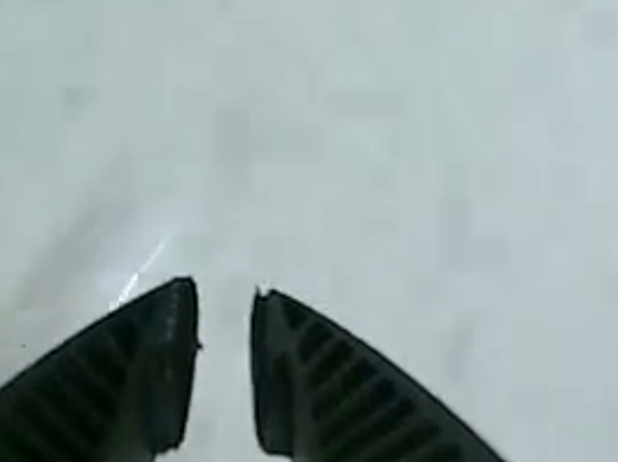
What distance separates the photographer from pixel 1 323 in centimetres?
17.7

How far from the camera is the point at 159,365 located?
124mm

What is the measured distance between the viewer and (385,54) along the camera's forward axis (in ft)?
0.642

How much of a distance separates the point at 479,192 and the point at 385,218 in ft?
0.057

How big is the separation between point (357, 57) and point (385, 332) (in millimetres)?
53

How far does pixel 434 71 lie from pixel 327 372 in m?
0.089

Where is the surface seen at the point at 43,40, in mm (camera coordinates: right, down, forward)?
(-50, -36, 196)

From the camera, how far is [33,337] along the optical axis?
17.7 cm

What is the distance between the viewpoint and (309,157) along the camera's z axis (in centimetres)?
18.9

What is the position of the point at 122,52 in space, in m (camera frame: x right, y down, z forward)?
(-0.035, -0.034, 0.195)

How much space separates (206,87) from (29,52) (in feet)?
0.113

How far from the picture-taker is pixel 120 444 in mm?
109

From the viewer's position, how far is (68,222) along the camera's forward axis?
0.603 feet

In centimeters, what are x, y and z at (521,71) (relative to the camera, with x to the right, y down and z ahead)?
(3.9, -3.0, 19.5)

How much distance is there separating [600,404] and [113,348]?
89 millimetres

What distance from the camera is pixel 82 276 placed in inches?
7.10

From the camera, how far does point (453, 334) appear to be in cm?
17.8

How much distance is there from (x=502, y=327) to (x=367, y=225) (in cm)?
2.9
